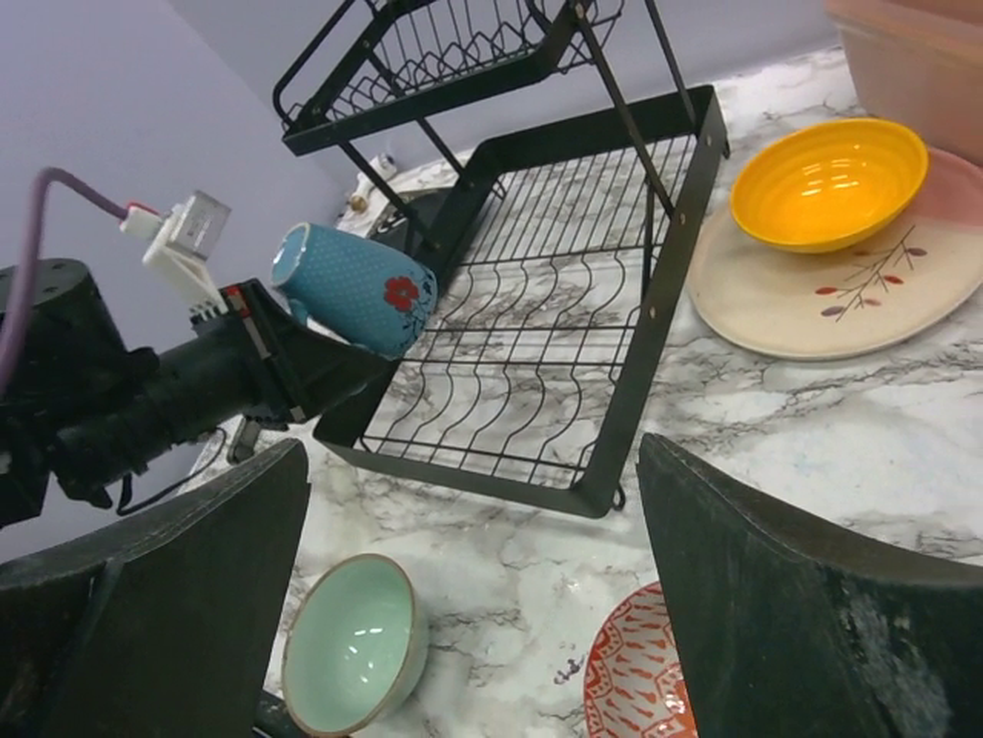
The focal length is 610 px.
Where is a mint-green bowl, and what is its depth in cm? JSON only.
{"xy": [360, 638], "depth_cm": 46.0}
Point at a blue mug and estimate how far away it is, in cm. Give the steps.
Position in the image: (343, 280)
Endpoints: (275, 257), (426, 318)
Size in the image = √((426 − 275)² + (318 − 257)²) = 163 px
Physical size ≈ 11.4 cm
Distance from the camera = focal length × physical size / size in the image = 610 × 11.4 / 163 = 42.7 cm
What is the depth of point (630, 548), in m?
0.413
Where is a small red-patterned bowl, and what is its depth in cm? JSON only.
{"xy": [636, 698], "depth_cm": 33.8}
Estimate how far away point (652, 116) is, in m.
0.596
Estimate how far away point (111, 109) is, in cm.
76.7
